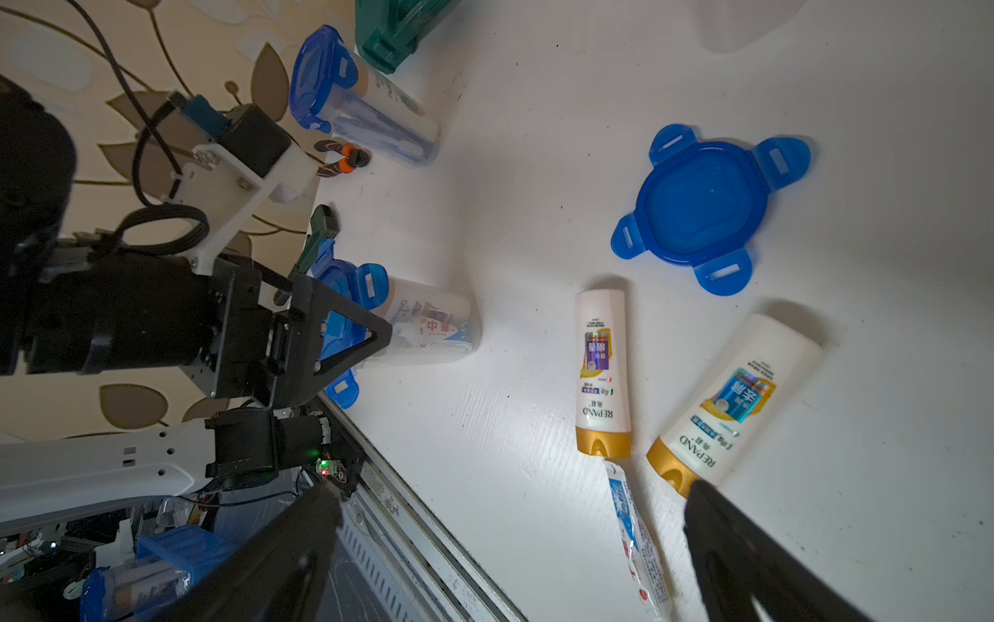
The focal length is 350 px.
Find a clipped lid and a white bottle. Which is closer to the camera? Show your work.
Clipped lid: at (326, 68), depth: about 32.4 cm
White bottle: at (768, 359), depth: about 20.4 cm
Comparison: 20.4 < 32.4
Closer: white bottle
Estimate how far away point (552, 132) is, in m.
0.336
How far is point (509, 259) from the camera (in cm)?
34.9
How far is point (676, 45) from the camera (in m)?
0.279
